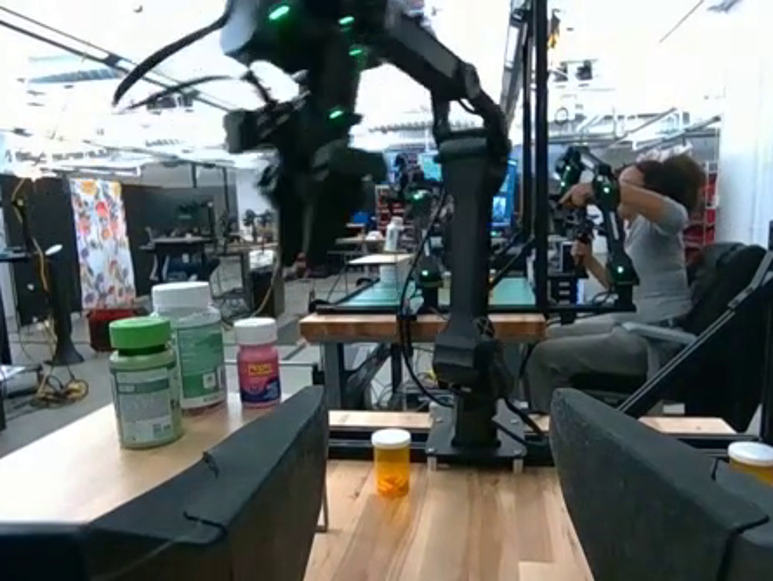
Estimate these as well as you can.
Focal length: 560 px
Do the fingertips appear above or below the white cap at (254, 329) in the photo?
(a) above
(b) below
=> b
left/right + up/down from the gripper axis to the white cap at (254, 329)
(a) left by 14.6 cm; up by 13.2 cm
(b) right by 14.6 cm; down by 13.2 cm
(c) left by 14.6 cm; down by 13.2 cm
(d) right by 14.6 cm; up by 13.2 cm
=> c
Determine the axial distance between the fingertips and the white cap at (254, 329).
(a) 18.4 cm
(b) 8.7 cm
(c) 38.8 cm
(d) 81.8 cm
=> c
